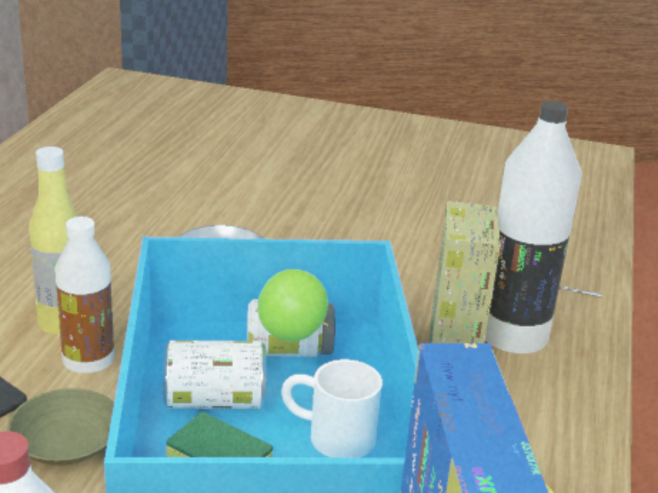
How far does the camera sit from the can at 214,375, in centimetres?
Answer: Roughly 109.8 centimeters.
How far is the box at 466,274 from me, looking through this camera, in centimetres?
Answer: Roughly 116.7 centimeters.
Please report the distance between the lens and the mug at 340,416. Give it in centimetres.
Answer: Roughly 105.5 centimeters.
please estimate depth for the spot at 37,244
Give it in centimetres.
Answer: Roughly 119.2 centimeters.
